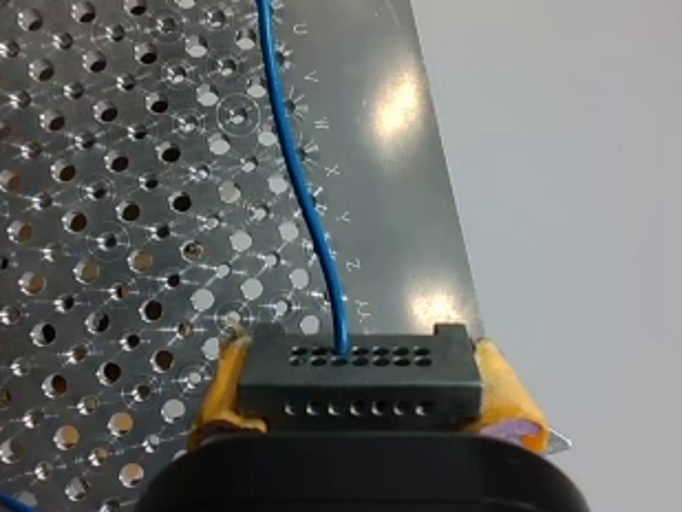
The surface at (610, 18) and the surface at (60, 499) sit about 31 cm from each other.
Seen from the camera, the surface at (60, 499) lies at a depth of 25 cm.
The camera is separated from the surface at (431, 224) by 28 cm.
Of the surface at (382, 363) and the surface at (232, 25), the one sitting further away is the surface at (232, 25).
